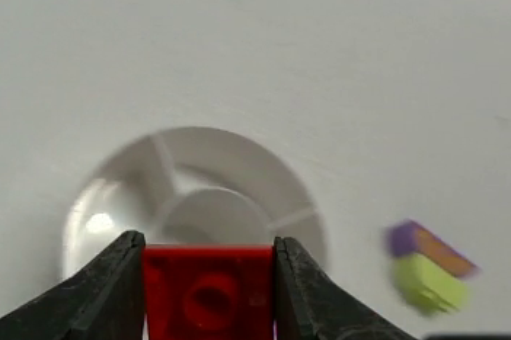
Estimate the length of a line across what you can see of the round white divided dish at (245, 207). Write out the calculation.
Physical size ≈ 13.3 cm
Edge pixels: (75, 204), (309, 195)
Size in pixels = √((309 - 75)² + (204 - 195)²) = 234 px
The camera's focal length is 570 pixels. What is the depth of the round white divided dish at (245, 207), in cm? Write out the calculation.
Distance = focal length · physical size / size in pixels = 570 · 13.3 / 234 = 32.4 cm
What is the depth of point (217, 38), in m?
0.458
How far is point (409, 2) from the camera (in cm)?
52.5
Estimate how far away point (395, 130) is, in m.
0.481
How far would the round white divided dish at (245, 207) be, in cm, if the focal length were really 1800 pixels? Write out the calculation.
Distance = focal length · physical size / size in pixels = 1800 · 13.3 / 234 = 102.3 cm
